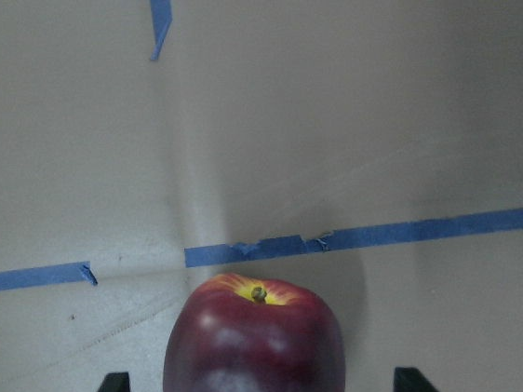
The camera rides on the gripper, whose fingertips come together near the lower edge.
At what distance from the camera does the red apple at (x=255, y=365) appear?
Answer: Looks like 0.160 m.
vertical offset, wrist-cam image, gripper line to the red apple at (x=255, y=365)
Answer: Move 0.005 m up.
